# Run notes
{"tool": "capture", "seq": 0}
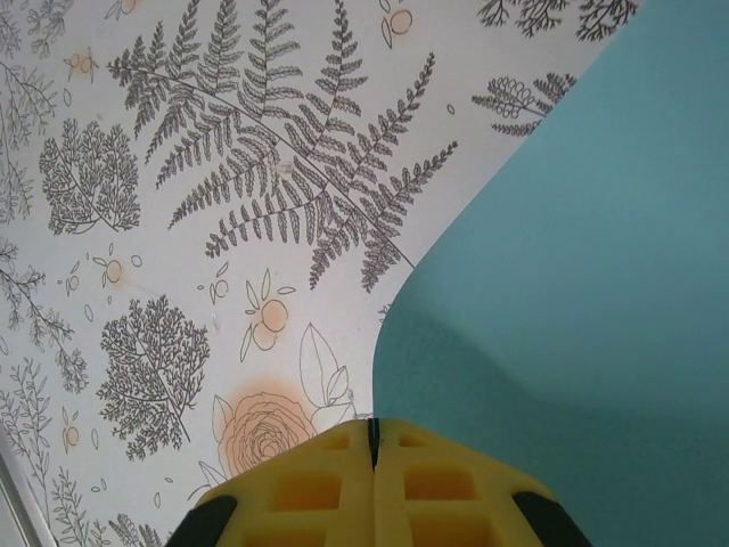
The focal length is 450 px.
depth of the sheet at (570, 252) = 10.3 centimeters
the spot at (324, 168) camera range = 14.3 centimeters
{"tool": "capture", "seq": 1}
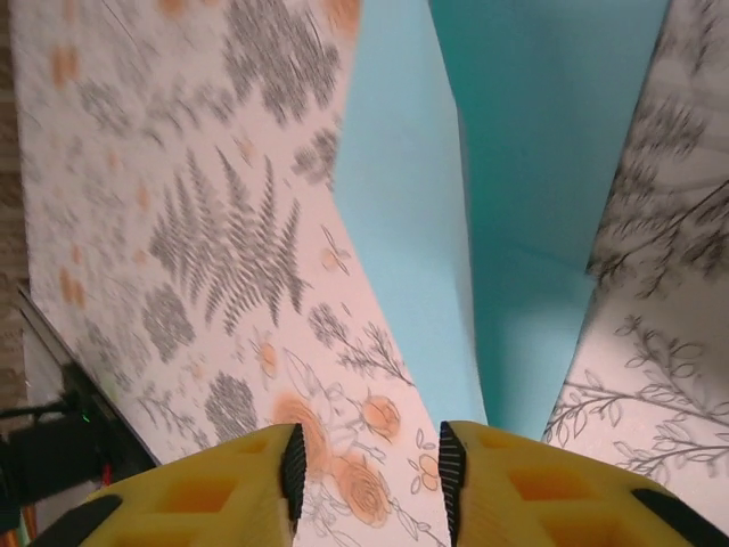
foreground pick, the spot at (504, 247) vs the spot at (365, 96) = The spot at (504, 247)
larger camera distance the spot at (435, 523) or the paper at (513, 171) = The spot at (435, 523)
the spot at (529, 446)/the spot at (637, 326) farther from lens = The spot at (637, 326)
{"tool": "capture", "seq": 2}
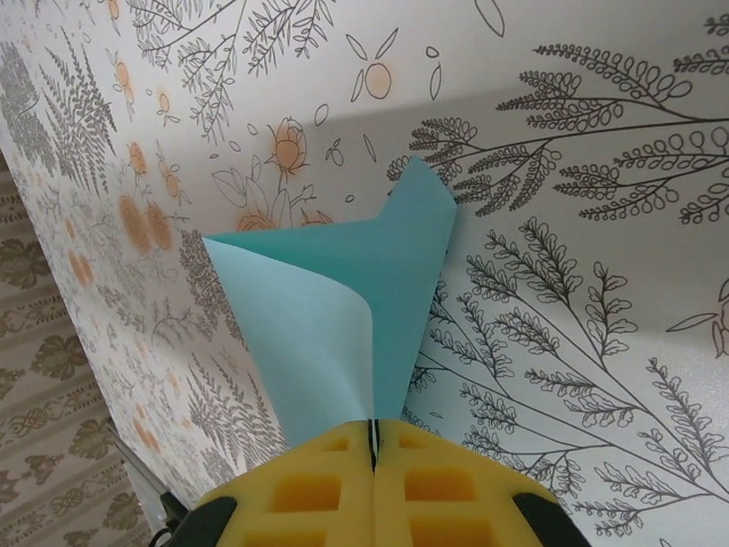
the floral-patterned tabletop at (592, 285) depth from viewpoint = 10.0 centimeters
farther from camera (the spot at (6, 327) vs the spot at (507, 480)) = The spot at (6, 327)
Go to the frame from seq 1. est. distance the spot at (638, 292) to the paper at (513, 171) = 4.6 centimeters
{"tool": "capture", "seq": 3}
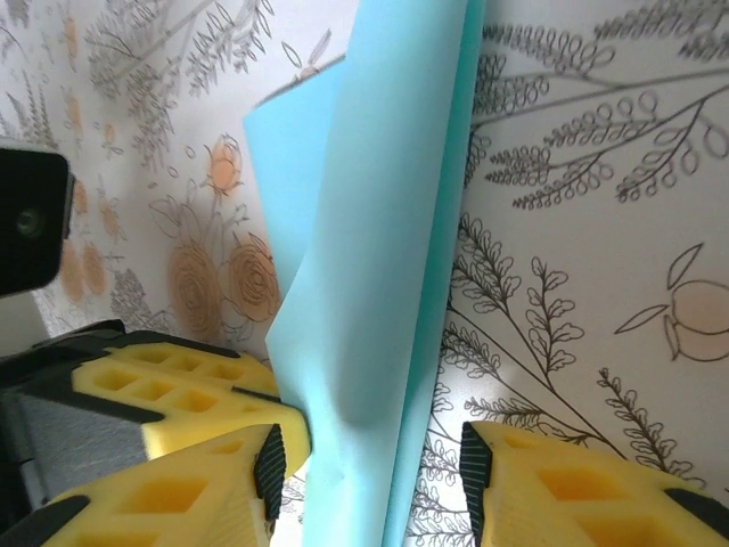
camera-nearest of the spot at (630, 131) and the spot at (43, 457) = The spot at (630, 131)
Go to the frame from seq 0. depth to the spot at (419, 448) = 7.7 centimeters
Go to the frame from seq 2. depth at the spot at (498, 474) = 6.7 centimeters
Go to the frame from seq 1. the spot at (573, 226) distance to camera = 11.9 centimeters
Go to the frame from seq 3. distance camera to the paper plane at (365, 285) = 9.8 centimeters
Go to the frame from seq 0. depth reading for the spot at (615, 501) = 10.1 centimeters
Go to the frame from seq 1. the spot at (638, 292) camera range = 11.1 centimeters
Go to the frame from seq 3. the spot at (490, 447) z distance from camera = 7.7 centimeters
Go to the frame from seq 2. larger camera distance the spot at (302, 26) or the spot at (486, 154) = The spot at (302, 26)
